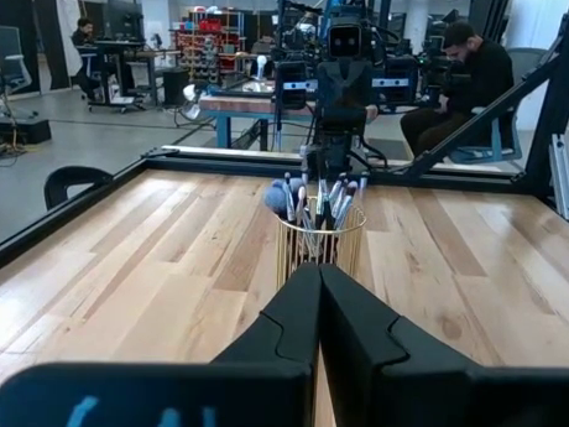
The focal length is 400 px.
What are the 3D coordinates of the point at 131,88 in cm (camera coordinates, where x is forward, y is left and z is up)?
(488.8, 186.3, 152.5)

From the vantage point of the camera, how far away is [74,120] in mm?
4810

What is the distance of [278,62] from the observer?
0.568m

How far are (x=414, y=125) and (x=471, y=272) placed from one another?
240.4 centimetres

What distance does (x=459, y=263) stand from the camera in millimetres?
475

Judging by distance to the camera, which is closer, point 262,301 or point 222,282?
point 262,301

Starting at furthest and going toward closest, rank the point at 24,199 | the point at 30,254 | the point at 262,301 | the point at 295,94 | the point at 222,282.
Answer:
the point at 24,199 → the point at 295,94 → the point at 30,254 → the point at 222,282 → the point at 262,301

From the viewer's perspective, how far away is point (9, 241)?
45.6 centimetres

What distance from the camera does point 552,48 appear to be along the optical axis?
0.623 meters

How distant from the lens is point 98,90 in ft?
15.806

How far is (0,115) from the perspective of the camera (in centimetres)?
389.0

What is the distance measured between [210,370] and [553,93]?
2.541 ft

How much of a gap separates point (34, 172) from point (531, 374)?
3.810 meters

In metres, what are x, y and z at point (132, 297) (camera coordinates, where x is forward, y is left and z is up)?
(0.390, 0.148, -0.082)

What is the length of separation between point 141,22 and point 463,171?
484.8cm

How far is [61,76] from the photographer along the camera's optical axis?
180.76 inches

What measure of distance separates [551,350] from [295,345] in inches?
14.58

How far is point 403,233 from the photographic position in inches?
21.49

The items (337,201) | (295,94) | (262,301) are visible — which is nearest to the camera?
(337,201)

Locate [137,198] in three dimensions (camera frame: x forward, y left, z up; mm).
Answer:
(626, 229, 23)

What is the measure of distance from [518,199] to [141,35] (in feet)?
16.157

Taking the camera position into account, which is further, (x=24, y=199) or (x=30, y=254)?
(x=24, y=199)

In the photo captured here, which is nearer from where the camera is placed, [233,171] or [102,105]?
[233,171]
